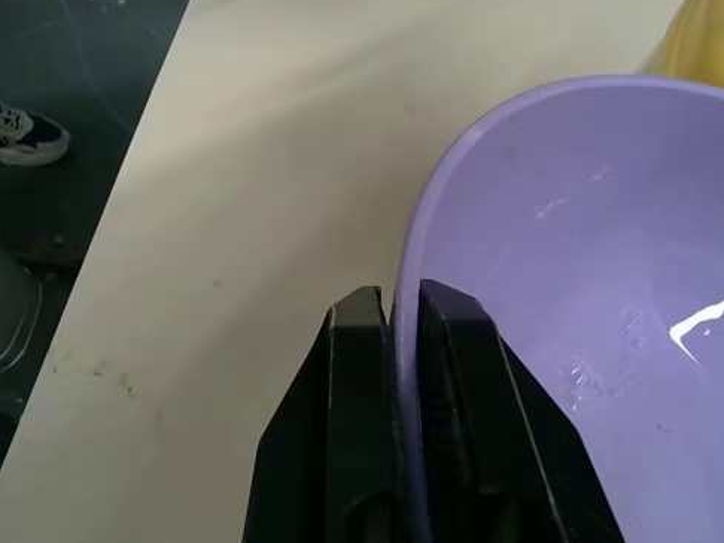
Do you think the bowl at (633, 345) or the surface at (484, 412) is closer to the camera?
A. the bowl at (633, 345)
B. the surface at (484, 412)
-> B.
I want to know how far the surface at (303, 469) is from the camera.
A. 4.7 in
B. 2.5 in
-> B.
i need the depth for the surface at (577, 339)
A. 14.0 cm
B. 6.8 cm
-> A.
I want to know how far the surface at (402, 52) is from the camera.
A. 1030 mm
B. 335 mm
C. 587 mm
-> B.
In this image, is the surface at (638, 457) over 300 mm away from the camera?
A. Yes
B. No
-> B.
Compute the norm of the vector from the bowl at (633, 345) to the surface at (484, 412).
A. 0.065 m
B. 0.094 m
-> B.
